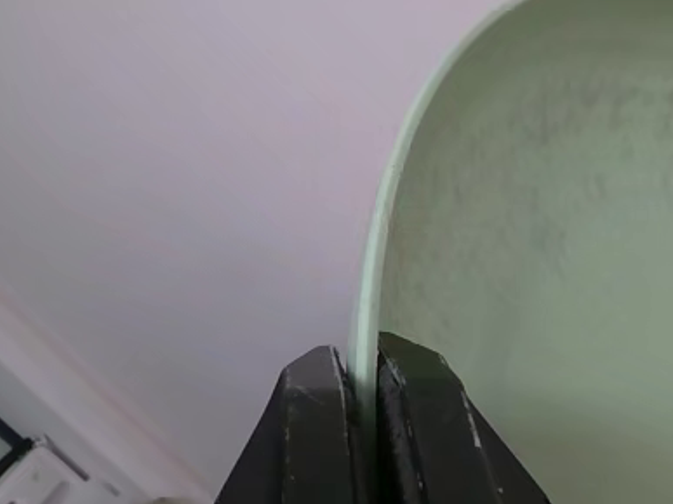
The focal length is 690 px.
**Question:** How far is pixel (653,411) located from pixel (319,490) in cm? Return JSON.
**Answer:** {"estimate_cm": 10.0}

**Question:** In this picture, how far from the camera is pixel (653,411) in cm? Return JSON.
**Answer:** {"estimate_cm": 13.9}

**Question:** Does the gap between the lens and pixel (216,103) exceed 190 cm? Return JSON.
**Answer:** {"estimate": false}

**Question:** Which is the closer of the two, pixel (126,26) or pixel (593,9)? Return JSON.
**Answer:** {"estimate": "pixel (593,9)"}

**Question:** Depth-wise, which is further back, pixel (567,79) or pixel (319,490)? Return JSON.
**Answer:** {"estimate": "pixel (567,79)"}

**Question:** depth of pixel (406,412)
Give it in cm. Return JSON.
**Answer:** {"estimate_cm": 7.3}

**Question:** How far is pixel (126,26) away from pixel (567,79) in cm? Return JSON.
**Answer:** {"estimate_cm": 81.1}

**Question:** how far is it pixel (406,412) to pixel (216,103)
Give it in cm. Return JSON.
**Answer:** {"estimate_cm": 83.2}

